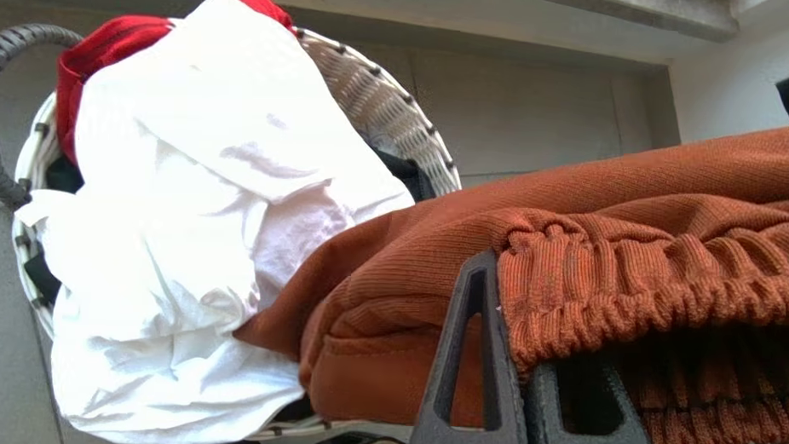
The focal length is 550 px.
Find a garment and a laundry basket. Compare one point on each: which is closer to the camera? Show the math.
Garment: pixel (197, 217), depth: about 39.8 cm
Laundry basket: pixel (386, 115), depth: about 62.3 cm
Compare the depths: 39.8 < 62.3
Answer: garment
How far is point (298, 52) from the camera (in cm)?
43.3
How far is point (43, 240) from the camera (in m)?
0.381
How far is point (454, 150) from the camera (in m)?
1.094
